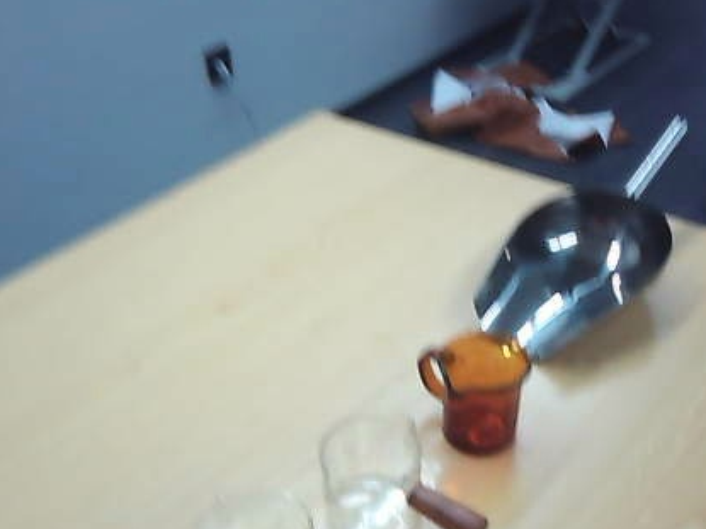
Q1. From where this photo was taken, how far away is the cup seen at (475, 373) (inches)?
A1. Around 19.7 in.

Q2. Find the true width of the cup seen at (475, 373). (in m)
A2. It measures about 0.058 m.

